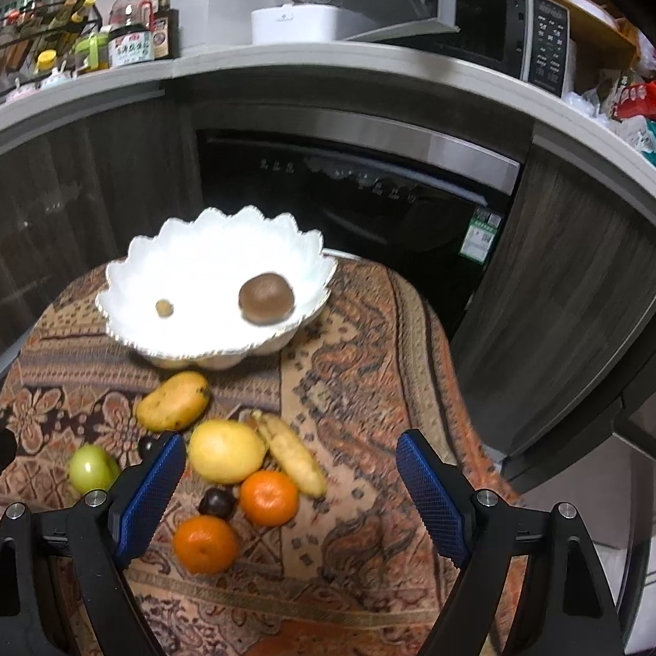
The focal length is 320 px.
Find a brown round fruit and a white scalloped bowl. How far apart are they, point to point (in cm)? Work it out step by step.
Brown round fruit: at (267, 296), depth ≈ 33.9 cm
White scalloped bowl: at (196, 264), depth ≈ 43.3 cm
Offset in the image plane ≈ 12.8 cm
Depth offset = 43.3 - 33.9 = 9.4 cm
Straight-line distance = sqrt(offset in the image plane^2 + depth offset^2) = sqrt(12.8^2 + 9.4^2) = 15.9 cm
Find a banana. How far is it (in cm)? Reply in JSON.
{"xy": [287, 447], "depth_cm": 25.2}
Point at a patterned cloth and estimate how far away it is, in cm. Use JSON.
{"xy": [352, 579], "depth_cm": 19.5}
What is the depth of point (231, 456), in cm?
22.8
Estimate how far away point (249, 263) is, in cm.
43.7
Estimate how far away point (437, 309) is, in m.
0.527
